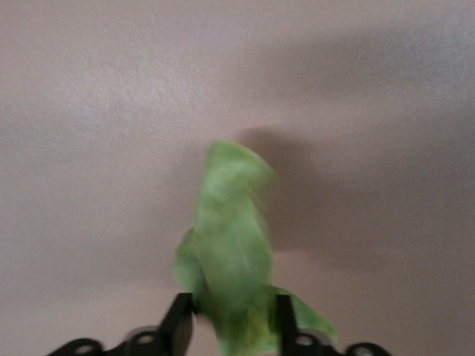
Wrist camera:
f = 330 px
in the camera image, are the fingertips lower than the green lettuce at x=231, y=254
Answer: yes
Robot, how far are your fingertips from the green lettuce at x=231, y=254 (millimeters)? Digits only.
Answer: 38
